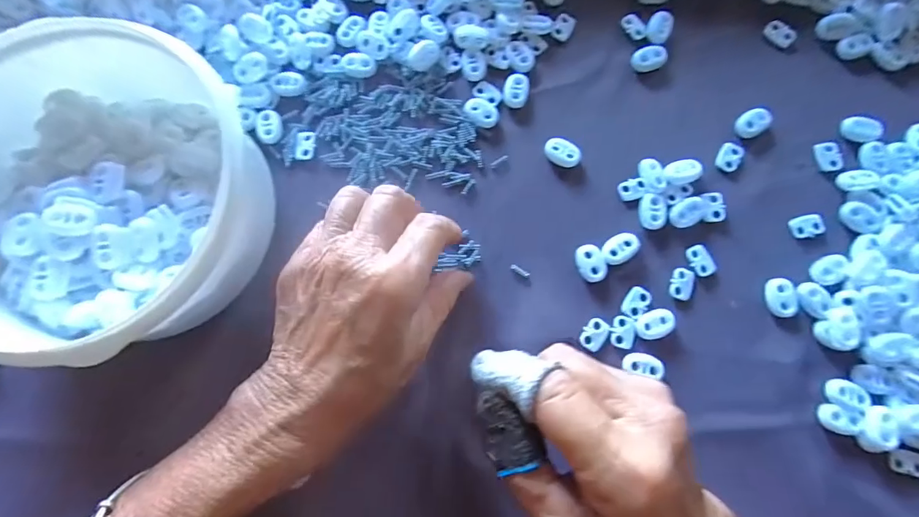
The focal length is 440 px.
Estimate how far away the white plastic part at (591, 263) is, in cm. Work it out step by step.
Edges: (591, 244), (591, 283)
Real size ≈ 2.4 cm
Size in pixels = 283 - 244 = 39 px
Distance from the camera = focal length × real size / size in pixels = 440 × 2.4 / 39 = 27.1 cm
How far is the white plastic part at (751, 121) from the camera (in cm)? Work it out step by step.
Edges: (735, 134), (770, 111)
Real size ≈ 2.6 cm
Size in pixels = √((770 - 735)² + (134 - 111)²) = 42 px
Distance from the camera = focal length × real size / size in pixels = 440 × 2.6 / 42 = 27.2 cm
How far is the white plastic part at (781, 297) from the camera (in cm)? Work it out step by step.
Edges: (781, 277), (781, 318)
Real size ≈ 2.4 cm
Size in pixels = 318 - 277 = 41 px
Distance from the camera = focal length × real size / size in pixels = 440 × 2.4 / 41 = 25.8 cm
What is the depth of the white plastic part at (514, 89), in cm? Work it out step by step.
Edges: (516, 73), (516, 109)
Real size ≈ 2.3 cm
Size in pixels = 109 - 73 = 36 px
Distance from the camera = focal length × real size / size in pixels = 440 × 2.3 / 36 = 28.1 cm
